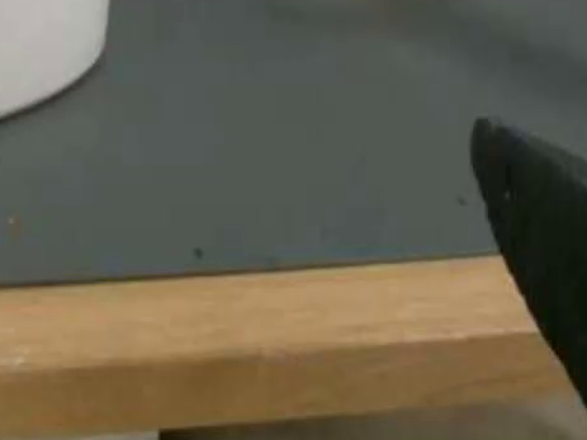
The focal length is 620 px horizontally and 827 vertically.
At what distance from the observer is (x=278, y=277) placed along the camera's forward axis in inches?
8.74

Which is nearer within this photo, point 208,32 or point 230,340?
point 230,340

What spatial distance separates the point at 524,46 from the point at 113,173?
273 millimetres

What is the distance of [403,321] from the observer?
215 mm

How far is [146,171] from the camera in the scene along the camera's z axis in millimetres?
262

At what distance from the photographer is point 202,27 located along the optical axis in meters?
0.400

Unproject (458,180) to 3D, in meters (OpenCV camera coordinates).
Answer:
(0.068, -0.014, 0.279)

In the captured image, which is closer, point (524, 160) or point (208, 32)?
point (524, 160)

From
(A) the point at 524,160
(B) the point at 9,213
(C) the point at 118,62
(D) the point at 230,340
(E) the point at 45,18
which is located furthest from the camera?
(C) the point at 118,62

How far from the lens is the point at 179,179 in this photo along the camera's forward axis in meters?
0.259

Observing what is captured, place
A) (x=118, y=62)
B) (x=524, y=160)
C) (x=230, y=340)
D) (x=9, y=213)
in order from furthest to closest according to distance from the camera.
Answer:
(x=118, y=62)
(x=9, y=213)
(x=230, y=340)
(x=524, y=160)

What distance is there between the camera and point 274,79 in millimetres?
342

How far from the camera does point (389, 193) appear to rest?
0.876 feet

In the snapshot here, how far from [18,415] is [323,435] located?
3.631ft

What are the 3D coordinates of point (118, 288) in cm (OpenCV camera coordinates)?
(-6.1, 1.8, 20.9)

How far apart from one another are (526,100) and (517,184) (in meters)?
0.245

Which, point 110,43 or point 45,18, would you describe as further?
point 110,43

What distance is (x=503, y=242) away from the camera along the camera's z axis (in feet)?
0.408

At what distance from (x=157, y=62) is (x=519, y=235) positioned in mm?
271

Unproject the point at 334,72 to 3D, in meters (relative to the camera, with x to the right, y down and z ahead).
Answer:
(0.022, -0.064, 0.357)

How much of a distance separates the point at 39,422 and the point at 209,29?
9.87 inches

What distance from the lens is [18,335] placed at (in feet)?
0.626

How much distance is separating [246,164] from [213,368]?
9.4 centimetres
